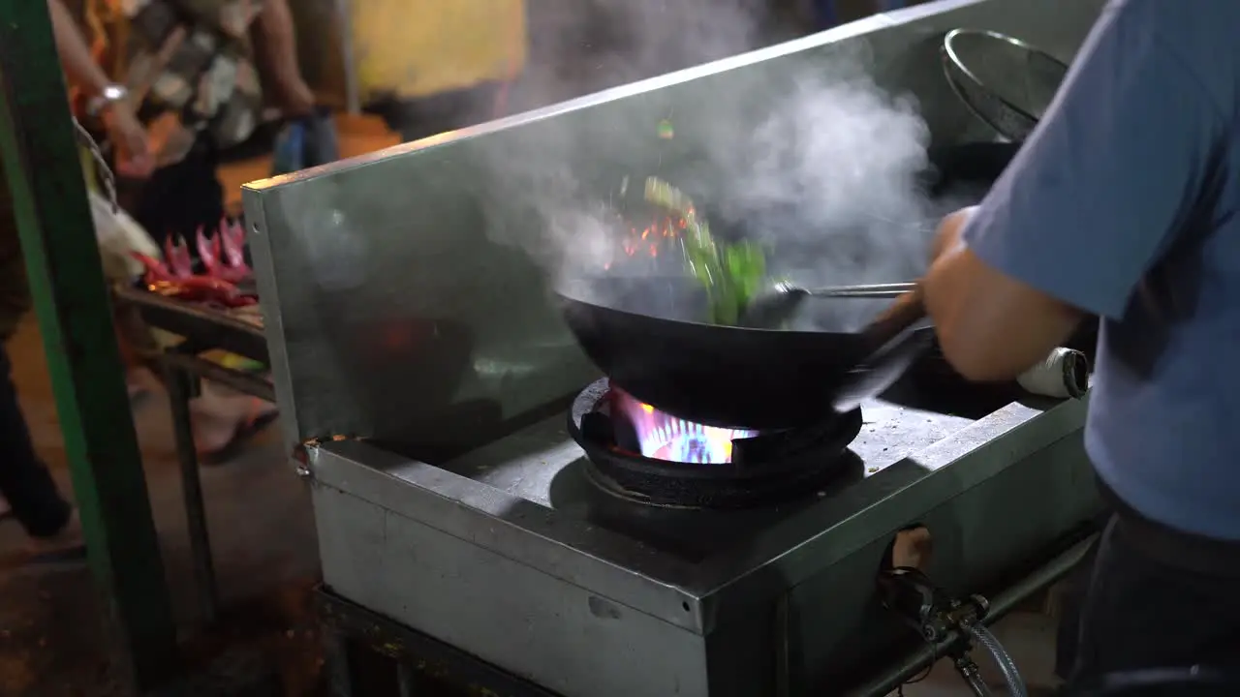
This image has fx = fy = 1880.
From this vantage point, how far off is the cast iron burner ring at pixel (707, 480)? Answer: about 1.92 m
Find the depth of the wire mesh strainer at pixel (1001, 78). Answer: about 2.60 m
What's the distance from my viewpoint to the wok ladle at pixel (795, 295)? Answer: about 2.02 m
